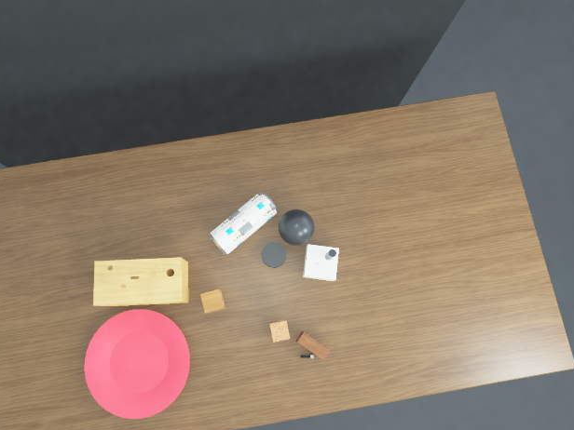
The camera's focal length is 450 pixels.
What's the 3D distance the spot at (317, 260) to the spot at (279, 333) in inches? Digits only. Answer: 6.8
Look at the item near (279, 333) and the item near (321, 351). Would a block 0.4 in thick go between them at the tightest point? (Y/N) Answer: Y
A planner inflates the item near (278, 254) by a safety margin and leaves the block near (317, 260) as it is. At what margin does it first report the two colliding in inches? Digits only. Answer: 1.4
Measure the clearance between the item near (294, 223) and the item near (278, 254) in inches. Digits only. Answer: 0.5
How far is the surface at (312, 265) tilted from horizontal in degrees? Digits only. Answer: 1
